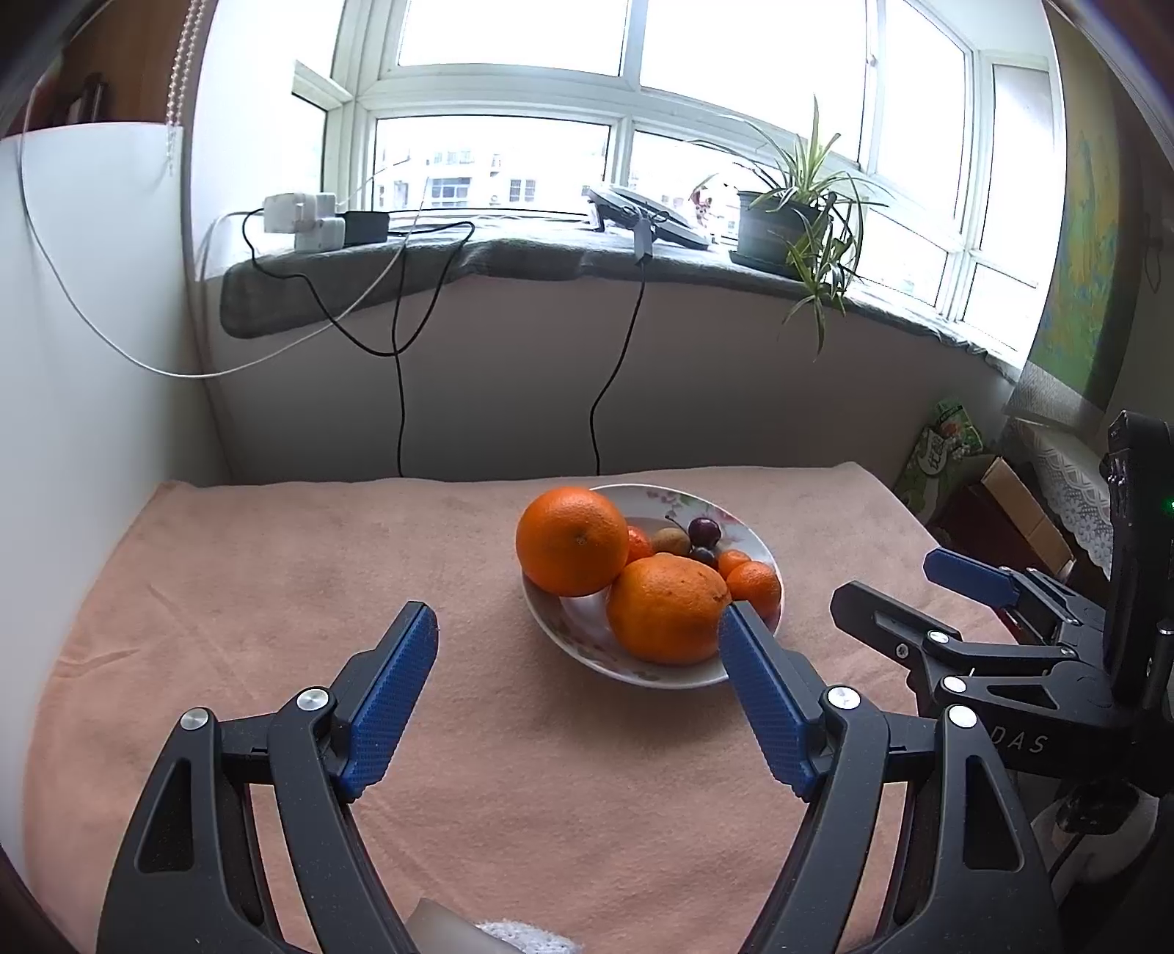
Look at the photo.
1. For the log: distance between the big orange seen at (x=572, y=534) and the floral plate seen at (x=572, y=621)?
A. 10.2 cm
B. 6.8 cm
B. 6.8 cm
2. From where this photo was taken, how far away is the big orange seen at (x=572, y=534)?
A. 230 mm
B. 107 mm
A. 230 mm
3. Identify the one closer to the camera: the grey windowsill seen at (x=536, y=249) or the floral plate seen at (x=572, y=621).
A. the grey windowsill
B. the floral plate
B. the floral plate
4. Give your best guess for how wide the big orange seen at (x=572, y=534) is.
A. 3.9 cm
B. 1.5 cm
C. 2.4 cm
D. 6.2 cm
D. 6.2 cm
